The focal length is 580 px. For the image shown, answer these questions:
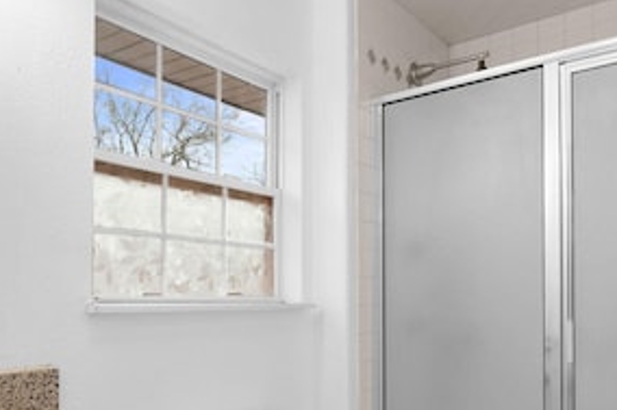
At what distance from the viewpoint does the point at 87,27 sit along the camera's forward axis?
156cm

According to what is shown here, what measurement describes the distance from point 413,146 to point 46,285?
140 cm

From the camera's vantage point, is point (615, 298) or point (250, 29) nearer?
point (615, 298)

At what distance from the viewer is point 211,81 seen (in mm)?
2106

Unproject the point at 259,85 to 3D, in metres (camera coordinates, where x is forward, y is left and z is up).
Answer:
(2.30, 0.19, 0.44)

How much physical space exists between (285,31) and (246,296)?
3.26ft

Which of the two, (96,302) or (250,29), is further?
(250,29)

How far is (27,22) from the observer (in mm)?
1430

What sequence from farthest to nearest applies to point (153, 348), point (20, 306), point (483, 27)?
1. point (483, 27)
2. point (153, 348)
3. point (20, 306)

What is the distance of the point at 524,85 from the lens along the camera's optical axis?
6.69ft

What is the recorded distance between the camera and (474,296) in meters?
2.02

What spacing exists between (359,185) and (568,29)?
1194mm

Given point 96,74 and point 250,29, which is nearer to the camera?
point 96,74

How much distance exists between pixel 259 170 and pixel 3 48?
3.48 feet

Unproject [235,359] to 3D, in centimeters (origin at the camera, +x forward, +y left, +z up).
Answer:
(187, 24, -51)

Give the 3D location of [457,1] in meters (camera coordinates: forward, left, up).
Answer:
(2.61, -0.60, 0.82)

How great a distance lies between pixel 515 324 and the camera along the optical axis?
1929mm

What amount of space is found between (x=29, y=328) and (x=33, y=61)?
0.64 metres

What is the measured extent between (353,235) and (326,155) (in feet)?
1.08

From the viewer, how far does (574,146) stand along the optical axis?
191cm

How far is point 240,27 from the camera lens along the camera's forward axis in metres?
2.07

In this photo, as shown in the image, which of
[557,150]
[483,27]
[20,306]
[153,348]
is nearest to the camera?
[20,306]

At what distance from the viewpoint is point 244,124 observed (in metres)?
2.22
